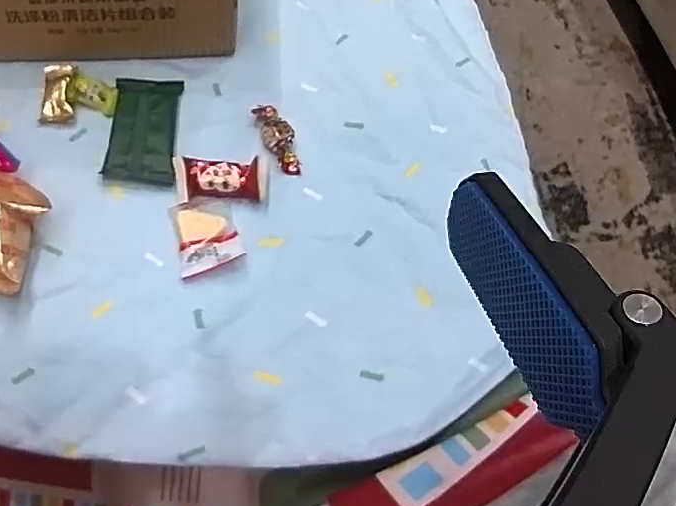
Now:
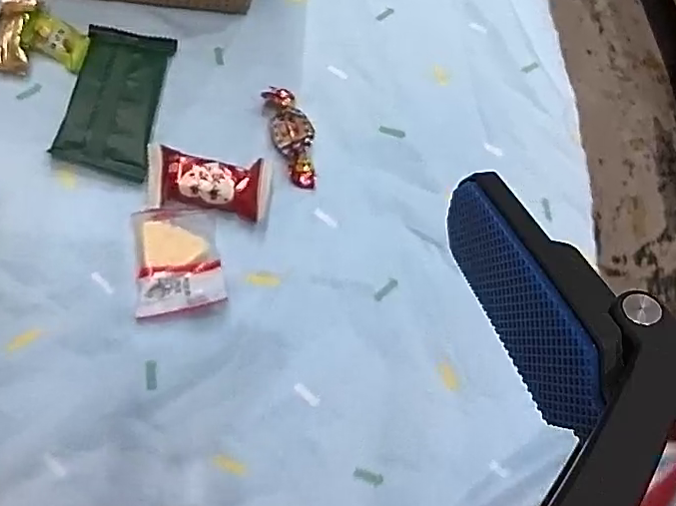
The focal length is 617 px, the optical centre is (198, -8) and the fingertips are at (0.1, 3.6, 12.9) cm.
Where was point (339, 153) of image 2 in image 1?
[318, 145]
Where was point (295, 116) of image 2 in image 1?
[277, 122]
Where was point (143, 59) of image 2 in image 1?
[160, 98]
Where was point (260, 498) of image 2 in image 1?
[294, 400]
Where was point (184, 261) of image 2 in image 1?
[211, 234]
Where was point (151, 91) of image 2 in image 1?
[169, 120]
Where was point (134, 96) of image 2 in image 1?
[157, 125]
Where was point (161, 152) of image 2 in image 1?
[183, 161]
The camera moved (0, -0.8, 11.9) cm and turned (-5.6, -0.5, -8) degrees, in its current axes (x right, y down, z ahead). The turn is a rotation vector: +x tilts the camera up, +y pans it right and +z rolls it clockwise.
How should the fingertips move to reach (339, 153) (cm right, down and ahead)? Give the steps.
Match in image 1: (318, 145)
Lens distortion: small
Corrected for the turn = (318, 145) rotated by (5.6, 0.5, 8) degrees = (303, 98)
Parallax in y = 98 - 153 = -55 px
Pixels from centre = 98 - (-8) = 106 px
Depth = (focal length * move down - pixels from centre * move ahead) / parallax = (617 * (-0.8) - 106 * 11.9) / (-55) = (-493.6 - 1261.4) / (-55) = -1755 / (-55) = 31.9 cm
Right of the camera: about 7.6 cm
Down from the camera: about 8.6 cm
Offset = (right, down, depth) - fingertips = (7.6, 8.6, 31.9) - (0.1, 3.6, 12.9) = (7.5, 5.0, 19.0) cm
Would closing now pinch that exact spot? no
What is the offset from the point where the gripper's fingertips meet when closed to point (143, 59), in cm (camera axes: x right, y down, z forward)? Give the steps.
Match in image 1: (160, 98)
Lens distortion: small
Corrected for the turn = (160, 98) rotated by (5.6, 0.5, 8) degrees = (156, 31)
Parallax in y = 31 - 59 = -28 px
Pixels from centre = 31 - (-8) = 39 px
Depth = (focal length * move down - pixels from centre * move ahead) / parallax = (617 * (-0.8) - 39 * 11.9) / (-28) = (-493.6 - 464.1) / (-28) = -957.7 / (-28) = 34.2 cm
Right of the camera = (x - centre x) * depth / focal length = (143 - 198) * 34.2 / 617 = -3.0 cm
Down from the camera = (y - centre y) * depth / focal length = (59 - (-8)) * 34.2 / 617 = 3.7 cm
Offset = (right, down, depth) - fingertips = (-3.0, 3.7, 34.2) - (0.1, 3.6, 12.9) = (-3.1, 0.1, 21.3) cm
Would closing now pinch that exact spot? no
